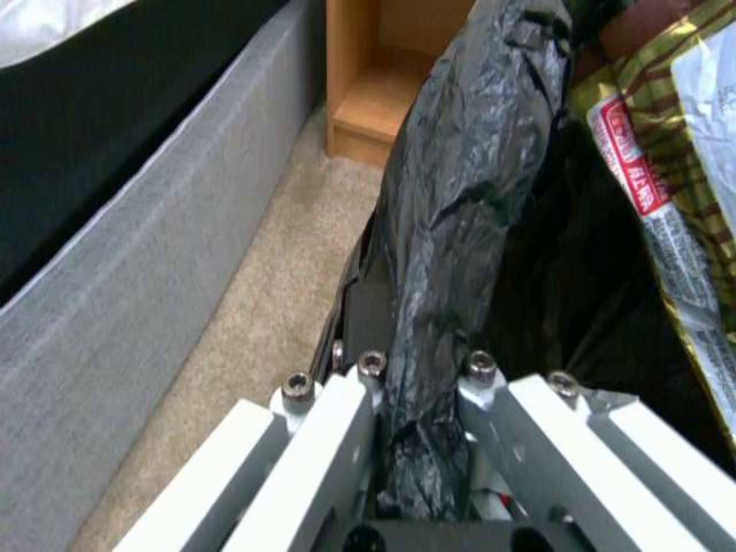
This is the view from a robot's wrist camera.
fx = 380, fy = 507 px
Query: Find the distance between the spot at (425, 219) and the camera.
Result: 9.8 centimetres.
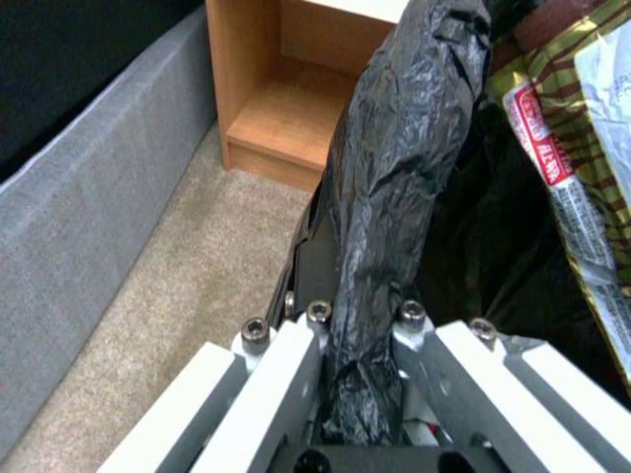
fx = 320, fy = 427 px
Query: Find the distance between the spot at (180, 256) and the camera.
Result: 54.9 centimetres.
